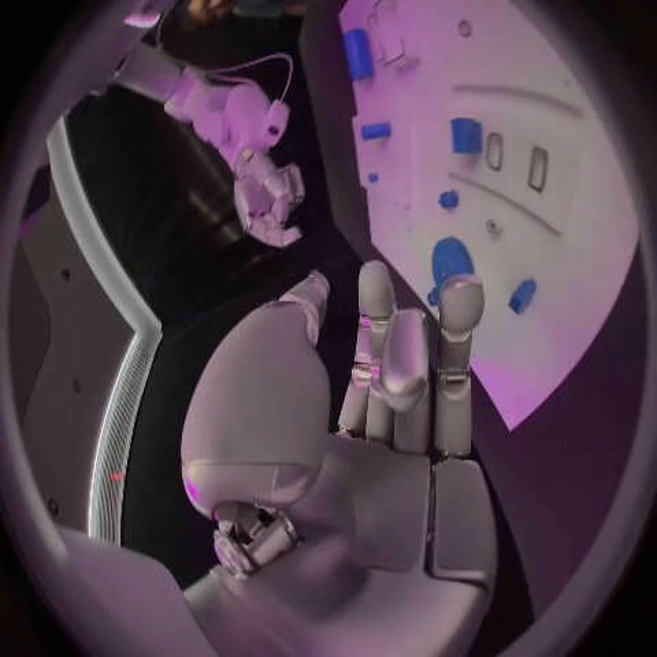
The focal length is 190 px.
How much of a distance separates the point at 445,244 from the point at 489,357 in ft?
0.35

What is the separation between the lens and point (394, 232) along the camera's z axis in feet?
0.91

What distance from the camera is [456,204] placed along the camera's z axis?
141 millimetres

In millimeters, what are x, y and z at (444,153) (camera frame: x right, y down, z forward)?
(105, -130, 124)

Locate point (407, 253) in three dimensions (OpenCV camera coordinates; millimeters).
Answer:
(119, -94, 267)

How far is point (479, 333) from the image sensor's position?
16.2cm

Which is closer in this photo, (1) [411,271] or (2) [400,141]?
(2) [400,141]

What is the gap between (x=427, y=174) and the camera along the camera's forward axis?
15.8 centimetres

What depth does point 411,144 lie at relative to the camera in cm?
15.7

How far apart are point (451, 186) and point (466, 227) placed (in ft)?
0.12

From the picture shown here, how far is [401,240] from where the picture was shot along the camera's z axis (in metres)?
0.27

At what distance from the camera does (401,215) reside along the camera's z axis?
0.796ft

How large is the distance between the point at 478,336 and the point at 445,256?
78 millimetres

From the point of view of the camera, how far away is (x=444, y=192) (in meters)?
0.14

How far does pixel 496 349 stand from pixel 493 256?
0.246 ft

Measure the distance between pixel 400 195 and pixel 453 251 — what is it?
10.5 centimetres

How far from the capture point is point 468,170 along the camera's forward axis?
106 millimetres

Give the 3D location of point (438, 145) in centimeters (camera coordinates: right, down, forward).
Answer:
(10.2, -13.8, 12.5)
